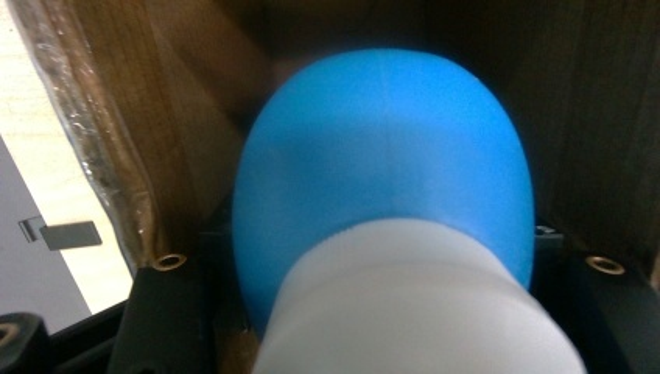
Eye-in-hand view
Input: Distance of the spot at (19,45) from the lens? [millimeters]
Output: I'd estimate 221 millimeters.
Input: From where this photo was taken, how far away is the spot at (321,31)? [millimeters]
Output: Its depth is about 199 millimeters.
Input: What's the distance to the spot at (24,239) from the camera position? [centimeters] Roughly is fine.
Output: About 30 centimeters from the camera.
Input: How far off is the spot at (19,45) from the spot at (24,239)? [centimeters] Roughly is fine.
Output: Around 17 centimeters.
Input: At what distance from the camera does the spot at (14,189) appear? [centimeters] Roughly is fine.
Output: Close to 28 centimeters.
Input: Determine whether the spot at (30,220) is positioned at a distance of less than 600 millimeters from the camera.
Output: yes
